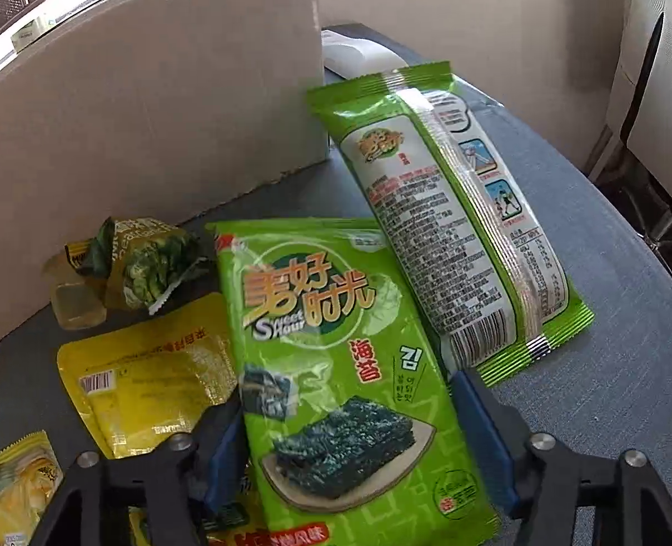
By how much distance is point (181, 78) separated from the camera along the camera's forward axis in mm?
110

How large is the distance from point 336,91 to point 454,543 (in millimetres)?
182

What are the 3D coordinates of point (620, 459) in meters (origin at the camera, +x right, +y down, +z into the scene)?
(0.074, 0.049, 0.056)

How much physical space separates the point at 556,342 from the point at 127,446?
16.9 cm

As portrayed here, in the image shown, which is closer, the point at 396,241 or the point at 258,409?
the point at 258,409

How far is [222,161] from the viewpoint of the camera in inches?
6.06

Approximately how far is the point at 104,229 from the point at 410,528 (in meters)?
0.144

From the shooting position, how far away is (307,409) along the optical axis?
90 mm

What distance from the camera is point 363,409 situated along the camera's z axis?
0.092 m

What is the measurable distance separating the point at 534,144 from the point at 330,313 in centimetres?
19.6

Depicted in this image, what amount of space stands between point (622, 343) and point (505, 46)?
0.584 m

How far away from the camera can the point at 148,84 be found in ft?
0.341

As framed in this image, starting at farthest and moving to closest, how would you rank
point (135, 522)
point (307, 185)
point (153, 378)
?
point (307, 185) > point (153, 378) > point (135, 522)

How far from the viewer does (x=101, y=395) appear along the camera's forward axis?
10.2 cm

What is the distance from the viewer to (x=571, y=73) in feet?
1.806

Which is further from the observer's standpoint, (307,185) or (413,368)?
(307,185)

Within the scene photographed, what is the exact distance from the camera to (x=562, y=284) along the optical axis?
0.409 feet

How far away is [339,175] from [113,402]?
0.155 metres

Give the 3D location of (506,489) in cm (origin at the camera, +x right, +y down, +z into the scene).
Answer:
(3.9, 5.1, 6.1)

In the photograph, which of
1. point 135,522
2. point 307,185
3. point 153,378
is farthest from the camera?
point 307,185

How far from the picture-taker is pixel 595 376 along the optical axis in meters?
0.113

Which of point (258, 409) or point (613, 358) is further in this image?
point (613, 358)

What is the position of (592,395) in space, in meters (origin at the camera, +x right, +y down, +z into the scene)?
(0.108, 0.052, 0.108)
